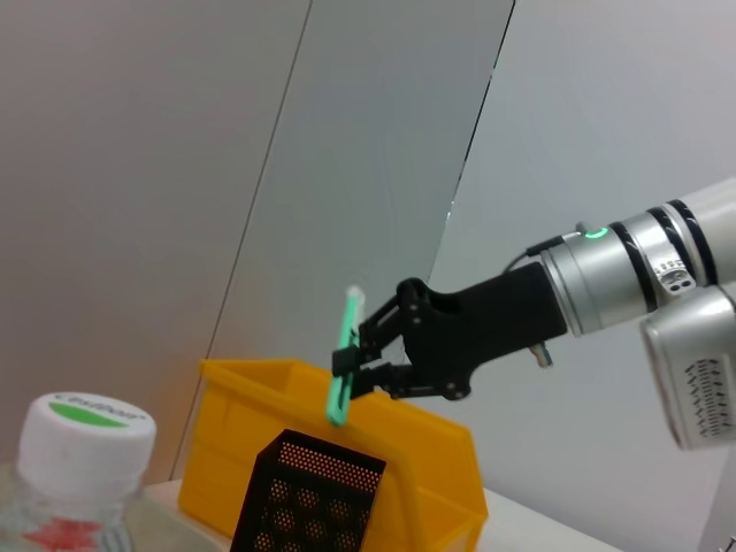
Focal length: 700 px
distance camera to the spot at column 443, row 41 (millimetres) ... 816
measured depth of the spot at column 106, row 304 (millimetres) ... 492
depth reading for the spot at column 531, row 150 (millimetres) ... 917
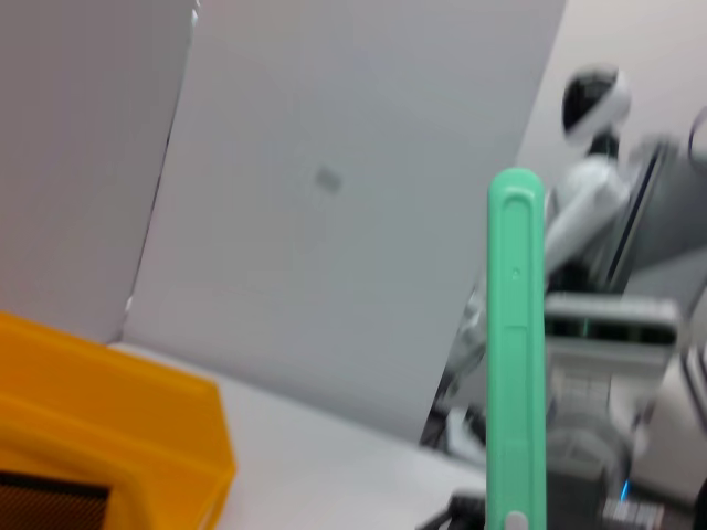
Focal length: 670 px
distance camera to the spot at column 365, row 232 (millimetres) ... 804
measured depth of the spot at column 175, row 75 (millimetres) ... 779
depth reading for the spot at column 51, row 294 (millimetres) ... 659
